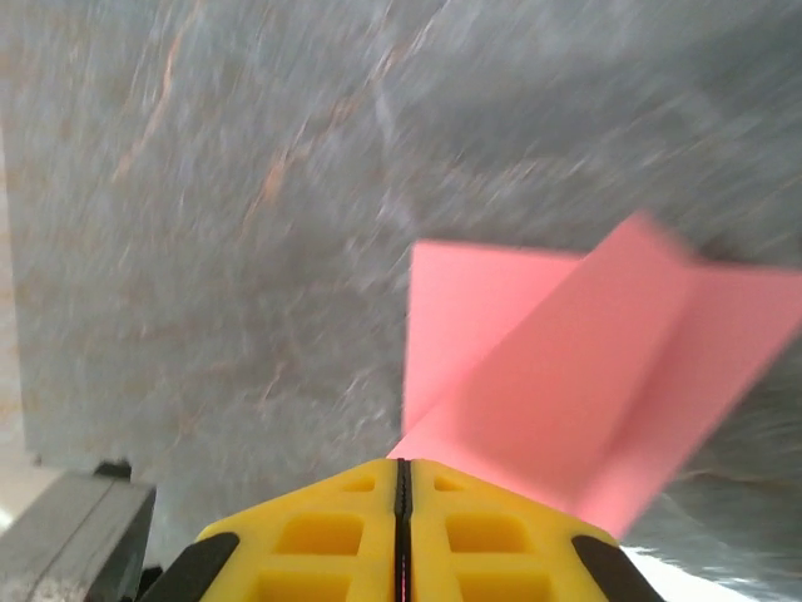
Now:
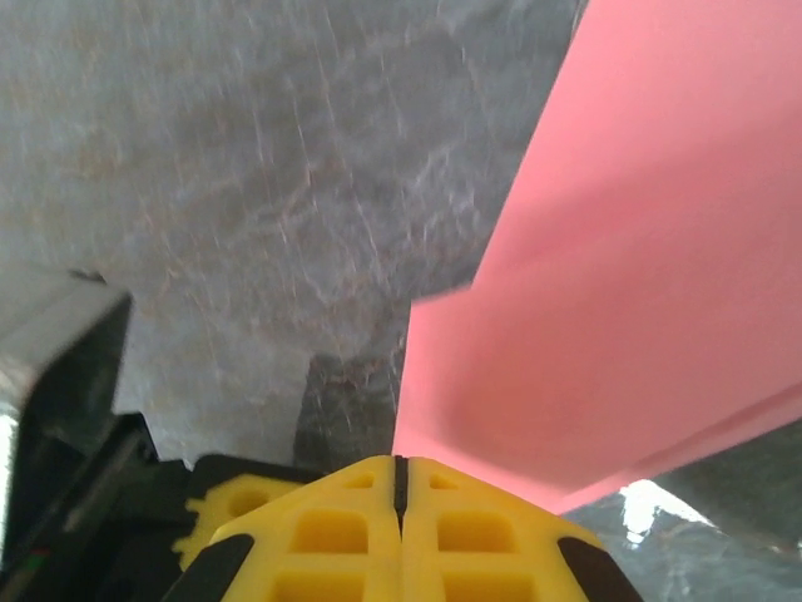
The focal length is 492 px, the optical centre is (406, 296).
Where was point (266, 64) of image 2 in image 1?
[247, 284]
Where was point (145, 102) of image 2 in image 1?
[164, 291]
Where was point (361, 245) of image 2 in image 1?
[316, 431]
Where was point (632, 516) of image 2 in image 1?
out of view
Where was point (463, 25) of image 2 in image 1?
[369, 288]
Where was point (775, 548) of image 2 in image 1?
out of view
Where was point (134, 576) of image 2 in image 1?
moved
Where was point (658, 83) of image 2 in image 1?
[484, 353]
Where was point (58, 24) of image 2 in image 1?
[103, 219]
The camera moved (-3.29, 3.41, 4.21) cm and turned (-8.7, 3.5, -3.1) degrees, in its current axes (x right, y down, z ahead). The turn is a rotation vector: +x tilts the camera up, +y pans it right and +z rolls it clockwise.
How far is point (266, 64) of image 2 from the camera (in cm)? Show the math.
In image 1: (247, 284)
Lens distortion: small
Without the rotation = (247, 284) rotated by (8.7, -3.5, 3.1) degrees = (213, 197)
Shift in y = 197 − 64 = 133 px
Pixels from centre = 197 − 296 = -99 px
Depth = (focal length × move down − pixels from centre × move ahead) ÷ shift = (492 × 3.41 − (-99) × 4.21) ÷ 133 = (1677.72 − (-416.79)) ÷ 133 = 2094.51 ÷ 133 = 15.7 cm
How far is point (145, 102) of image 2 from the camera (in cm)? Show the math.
In image 1: (164, 291)
Lens distortion: small
Without the rotation = (164, 291) rotated by (8.7, -3.5, 3.1) degrees = (124, 199)
Shift in y = 199 − 102 = 97 px
Pixels from centre = 199 − 296 = -97 px
Depth = (focal length × move down − pixels from centre × move ahead) ÷ shift = (492 × 3.41 − (-97) × 4.21) ÷ 97 = (1677.72 − (-408.37)) ÷ 97 = 2086.09 ÷ 97 = 21.5 cm
